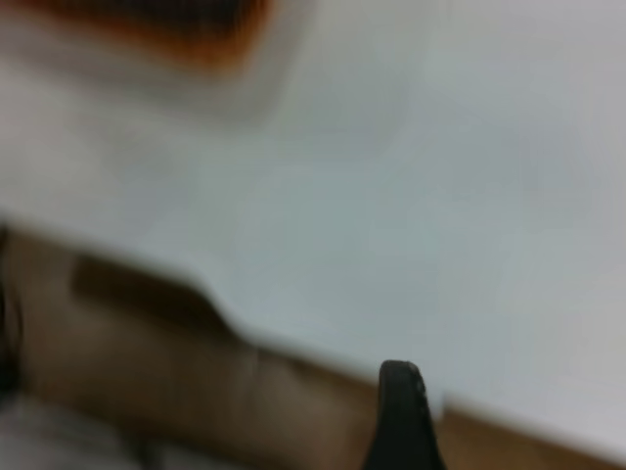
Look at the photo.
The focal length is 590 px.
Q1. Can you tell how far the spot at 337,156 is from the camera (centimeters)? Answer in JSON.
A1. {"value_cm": 45.7}

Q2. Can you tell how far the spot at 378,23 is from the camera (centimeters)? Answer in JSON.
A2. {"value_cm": 47.3}

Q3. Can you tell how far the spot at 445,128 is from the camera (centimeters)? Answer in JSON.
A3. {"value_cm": 45.8}

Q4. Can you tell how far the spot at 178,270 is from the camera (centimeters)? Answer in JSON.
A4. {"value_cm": 44.4}

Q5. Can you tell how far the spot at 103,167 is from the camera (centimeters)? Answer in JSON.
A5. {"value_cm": 45.9}

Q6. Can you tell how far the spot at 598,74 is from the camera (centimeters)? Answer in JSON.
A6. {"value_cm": 46.2}

